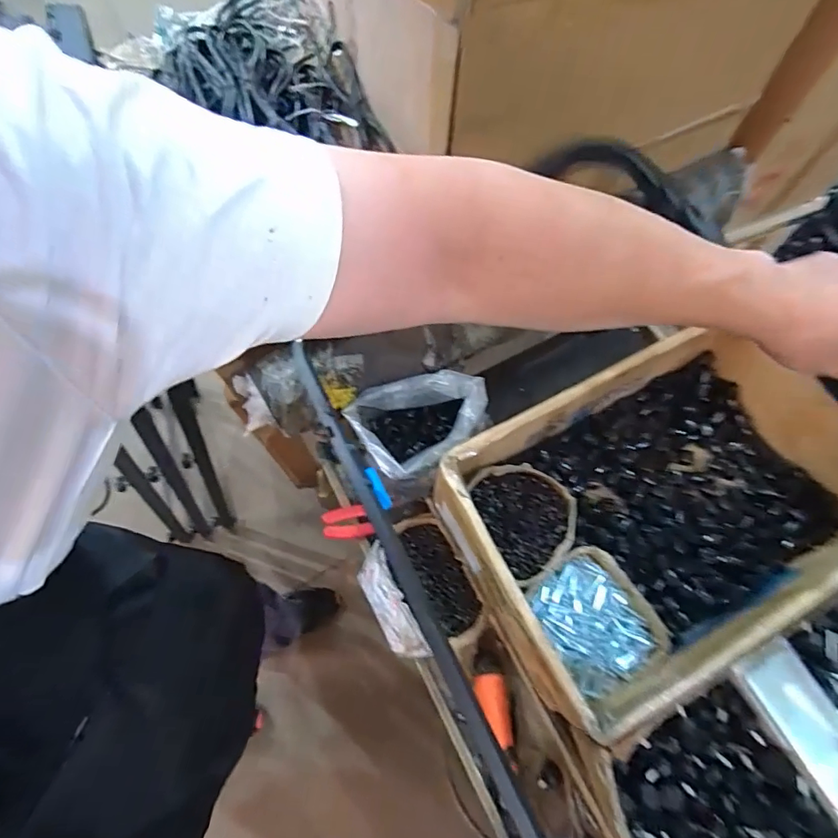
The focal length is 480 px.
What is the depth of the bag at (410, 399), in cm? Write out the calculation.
Endpoints: (368, 454), (482, 378)
Actual size ≈ 19.8 cm
Apparent size = √((482 - 368)² + (454 - 378)²) = 137 px
Distance from the camera = focal length · actual size / apparent size = 480 · 19.8 / 137 = 69.4 cm
